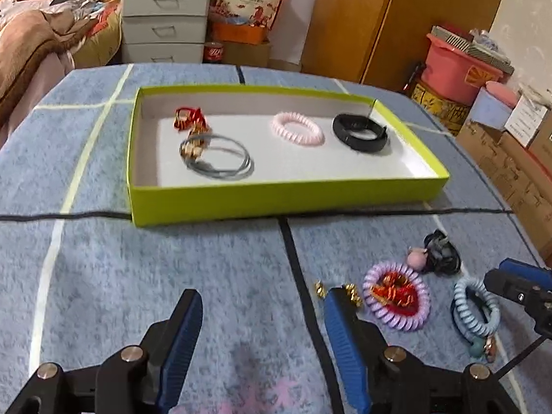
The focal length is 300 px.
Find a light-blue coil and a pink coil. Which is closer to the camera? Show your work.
Light-blue coil: at (474, 314), depth ≈ 18.5 cm
Pink coil: at (296, 128), depth ≈ 30.0 cm
Compare the depths: 18.5 < 30.0
Closer: light-blue coil
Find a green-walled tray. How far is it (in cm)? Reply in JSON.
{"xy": [286, 195], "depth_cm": 19.8}
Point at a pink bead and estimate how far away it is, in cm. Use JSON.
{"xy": [416, 259], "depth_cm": 19.8}
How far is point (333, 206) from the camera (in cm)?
22.4
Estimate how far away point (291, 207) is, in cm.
21.0
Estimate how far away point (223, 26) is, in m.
1.315
